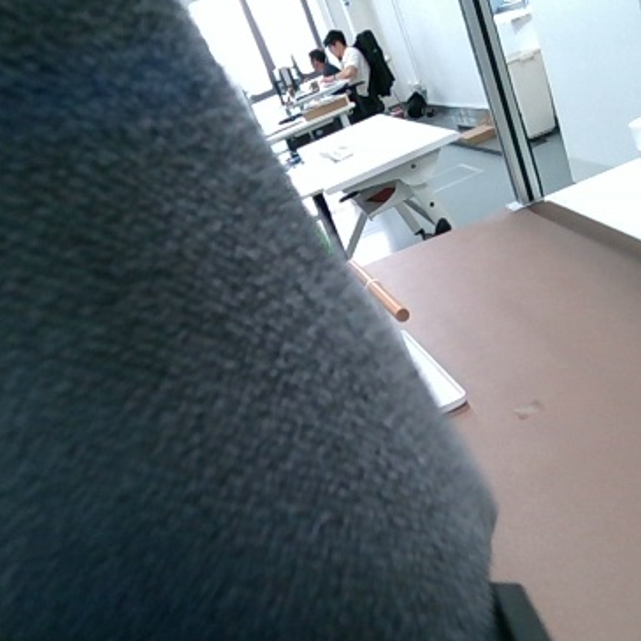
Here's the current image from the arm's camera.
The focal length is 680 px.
Is the small dark grey fabric cloth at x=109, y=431 on the gripper's right or left side? Tell me briefly.
Going by the photo, left.

Please tell me how far I should go up or down in the gripper's own frame to center on the small dark grey fabric cloth. Tell me briefly.
Approximately 5.8 centimeters up.

Estimate depth: the small dark grey fabric cloth. Answer in a sentence.
The camera is 8.8 centimeters from the small dark grey fabric cloth.

